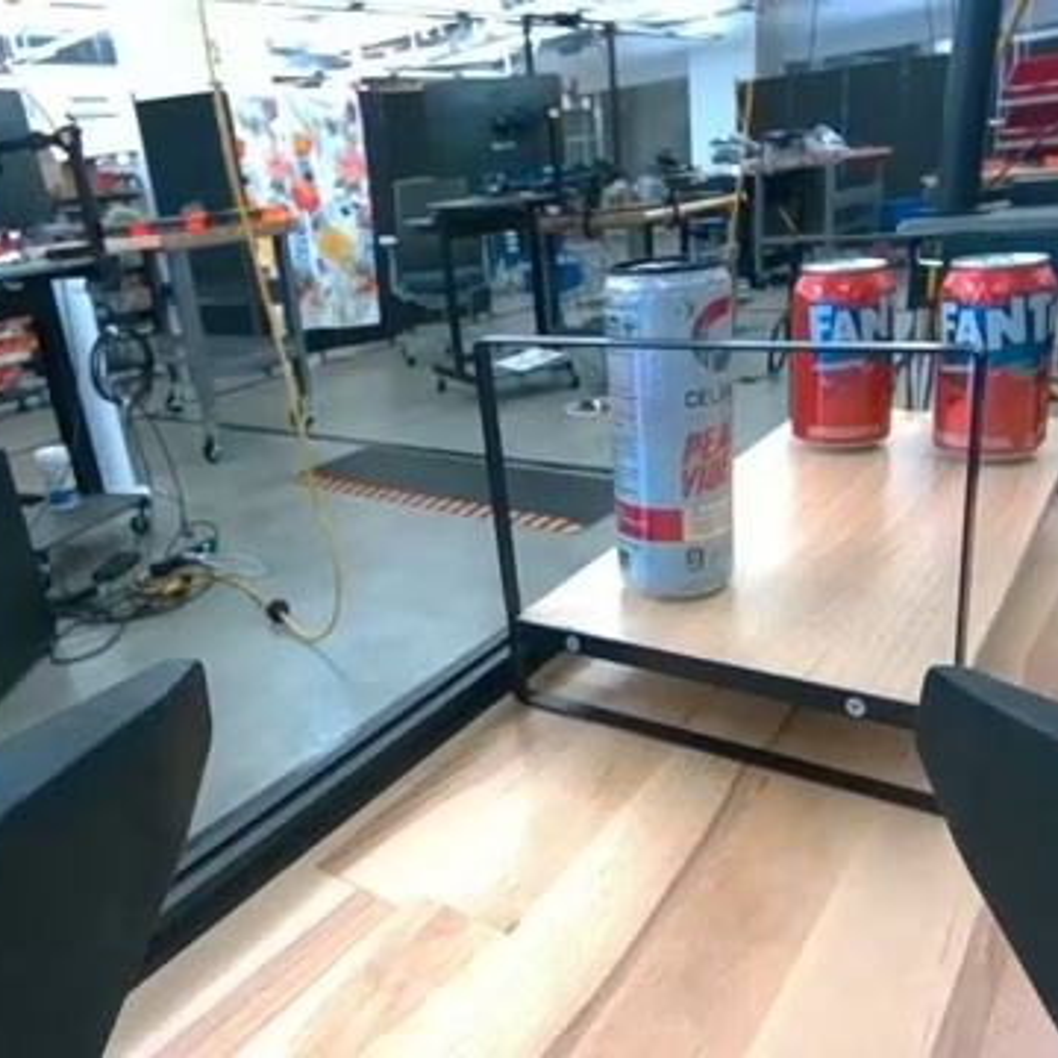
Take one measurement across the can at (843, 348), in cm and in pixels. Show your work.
Actual span: about 12.1 cm
Edges: (843, 260), (843, 445)
Span in the image = 445 - 260 = 185 px
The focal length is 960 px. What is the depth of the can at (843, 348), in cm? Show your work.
Distance = focal length * actual span / span in the image = 960 * 12.1 / 185 = 62.8 cm
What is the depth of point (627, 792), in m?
0.391
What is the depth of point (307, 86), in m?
4.861
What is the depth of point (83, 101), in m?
4.213
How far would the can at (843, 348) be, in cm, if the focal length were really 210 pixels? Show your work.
Distance = focal length * actual span / span in the image = 210 * 12.1 / 185 = 13.7 cm
